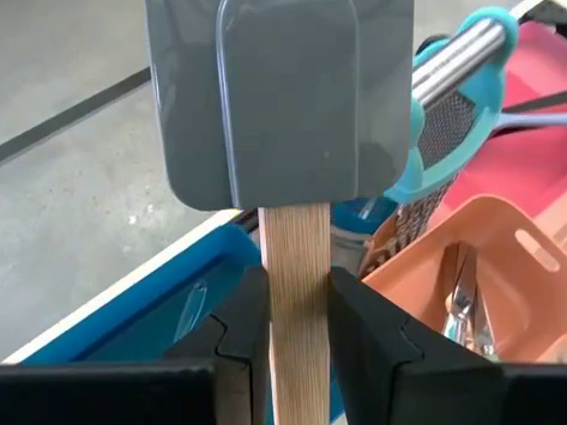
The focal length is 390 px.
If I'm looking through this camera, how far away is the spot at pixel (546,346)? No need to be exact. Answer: 356 mm
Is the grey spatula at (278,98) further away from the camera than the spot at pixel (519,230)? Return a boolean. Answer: False
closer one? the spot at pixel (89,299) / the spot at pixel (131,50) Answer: The spot at pixel (89,299)
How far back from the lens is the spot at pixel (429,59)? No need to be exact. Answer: 230 mm
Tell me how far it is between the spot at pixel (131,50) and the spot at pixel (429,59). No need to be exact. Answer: 1770 mm
